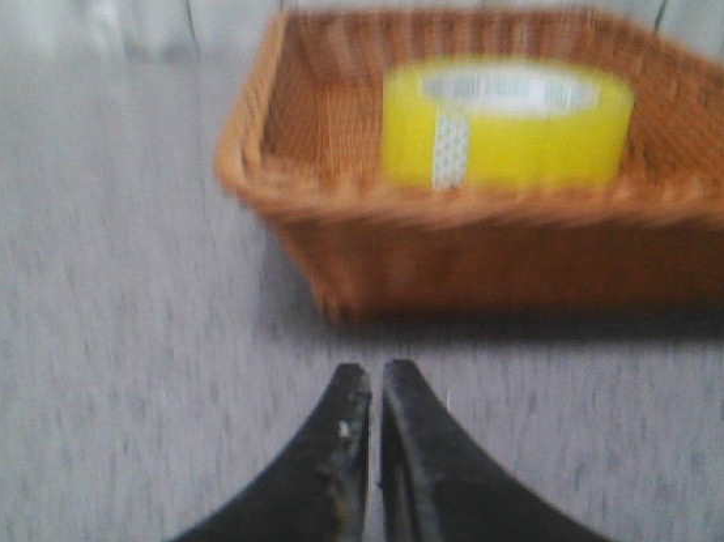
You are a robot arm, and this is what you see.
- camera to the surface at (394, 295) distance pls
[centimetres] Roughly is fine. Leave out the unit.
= 22
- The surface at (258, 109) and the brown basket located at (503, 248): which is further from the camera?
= surface at (258, 109)
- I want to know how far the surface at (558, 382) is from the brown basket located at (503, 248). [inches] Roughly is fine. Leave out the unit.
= 2
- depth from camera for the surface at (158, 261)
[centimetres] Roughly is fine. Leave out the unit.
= 27
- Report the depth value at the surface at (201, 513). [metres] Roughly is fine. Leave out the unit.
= 0.17
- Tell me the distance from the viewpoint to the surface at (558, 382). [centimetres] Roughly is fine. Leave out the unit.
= 21
